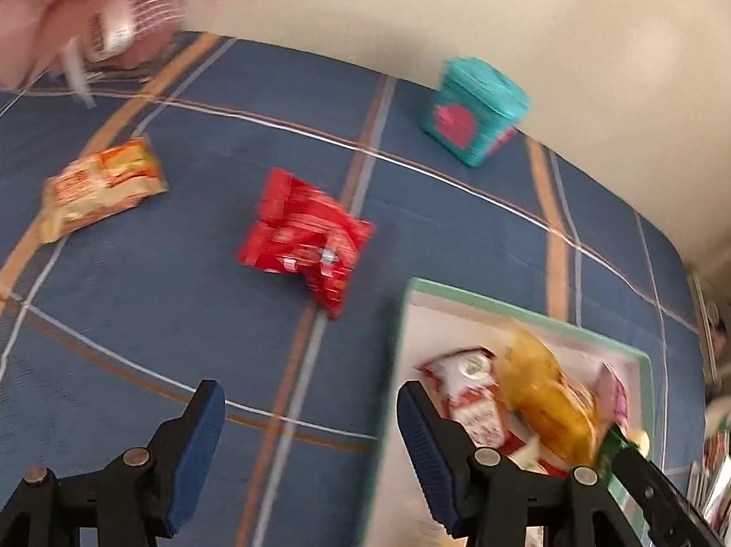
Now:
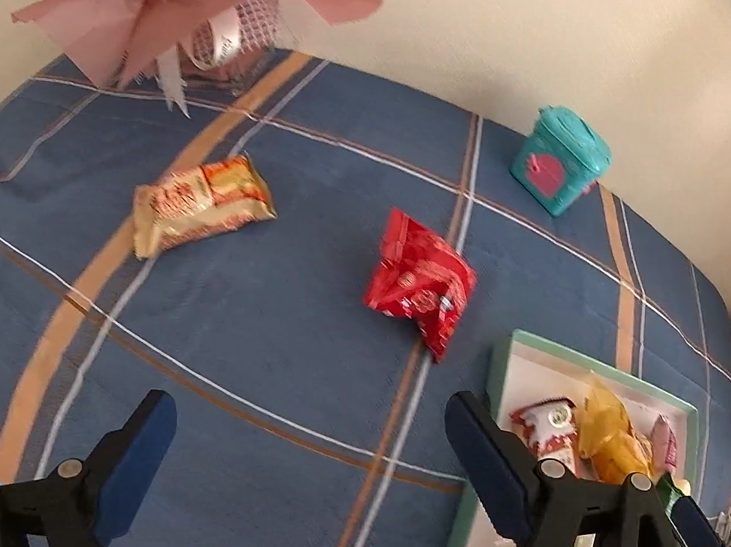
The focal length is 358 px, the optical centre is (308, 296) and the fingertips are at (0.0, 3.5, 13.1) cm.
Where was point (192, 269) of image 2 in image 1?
[94, 248]
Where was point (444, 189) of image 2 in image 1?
[342, 147]
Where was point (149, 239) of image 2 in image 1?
[53, 225]
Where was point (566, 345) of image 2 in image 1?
[483, 293]
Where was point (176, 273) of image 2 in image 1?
[80, 255]
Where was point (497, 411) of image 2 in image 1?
[399, 364]
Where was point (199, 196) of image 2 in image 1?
[95, 180]
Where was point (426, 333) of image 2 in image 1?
[317, 287]
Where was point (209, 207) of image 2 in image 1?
[105, 189]
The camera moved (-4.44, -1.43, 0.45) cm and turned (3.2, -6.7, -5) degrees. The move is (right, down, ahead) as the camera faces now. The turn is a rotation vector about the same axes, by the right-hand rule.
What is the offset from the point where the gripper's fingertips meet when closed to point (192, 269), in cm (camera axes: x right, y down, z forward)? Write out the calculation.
Match in image 1: (94, 248)
Lens distortion: too large to triangulate
Depth by eye: about 24.0 cm
Right of the camera: about -8.1 cm
Down from the camera: about -1.9 cm
From the fingertips = (right, down, depth) - fingertips = (-8.1, -1.9, 24.0) - (0.0, 3.5, 13.1) = (-8.1, -5.4, 10.9) cm
Between the fingers? no
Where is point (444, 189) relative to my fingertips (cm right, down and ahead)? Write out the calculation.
Match in image 1: (342, 147)
Lens distortion: too large to triangulate
Depth by eye: about 29.0 cm
Right of the camera: about 12.0 cm
Down from the camera: about -9.5 cm
From the fingertips = (right, down, depth) - fingertips = (12.0, -9.5, 29.0) - (0.0, 3.5, 13.1) = (12.0, -13.0, 15.9) cm
Between the fingers? no
